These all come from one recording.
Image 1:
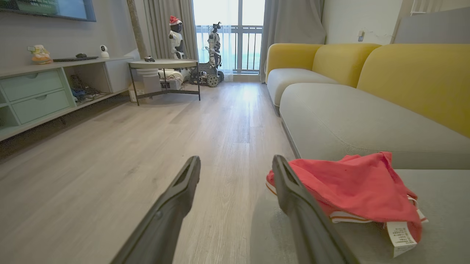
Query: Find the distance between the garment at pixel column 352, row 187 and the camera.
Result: Around 0.27 m.
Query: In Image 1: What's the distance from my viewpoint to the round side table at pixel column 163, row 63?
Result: Roughly 1.91 m.
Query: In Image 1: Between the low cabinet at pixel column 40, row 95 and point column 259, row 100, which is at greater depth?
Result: Point column 259, row 100 is the more distant one.
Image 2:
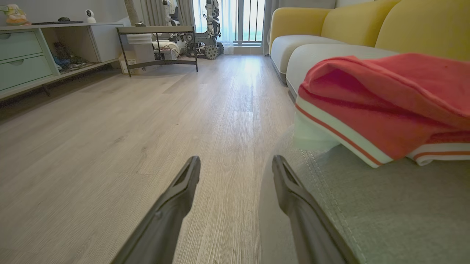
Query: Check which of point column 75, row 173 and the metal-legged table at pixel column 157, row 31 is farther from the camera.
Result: That would be the metal-legged table at pixel column 157, row 31.
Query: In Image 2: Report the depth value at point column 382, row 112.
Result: That's 0.13 m.
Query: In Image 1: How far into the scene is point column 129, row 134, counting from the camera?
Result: 1.43 m from the camera.
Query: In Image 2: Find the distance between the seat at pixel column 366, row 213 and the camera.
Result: I'd say 0.14 m.
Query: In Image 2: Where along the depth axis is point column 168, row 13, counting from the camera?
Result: The depth is 2.56 m.
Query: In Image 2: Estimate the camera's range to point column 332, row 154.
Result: 0.20 m or so.
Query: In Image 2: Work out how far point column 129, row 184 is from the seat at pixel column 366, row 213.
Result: Roughly 0.69 m.
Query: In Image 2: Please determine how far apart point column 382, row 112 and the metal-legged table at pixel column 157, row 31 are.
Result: I get 1.92 m.
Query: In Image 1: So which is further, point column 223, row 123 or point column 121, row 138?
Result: It's point column 223, row 123.
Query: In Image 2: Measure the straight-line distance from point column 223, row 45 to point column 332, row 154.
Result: Best guess: 3.41 m.
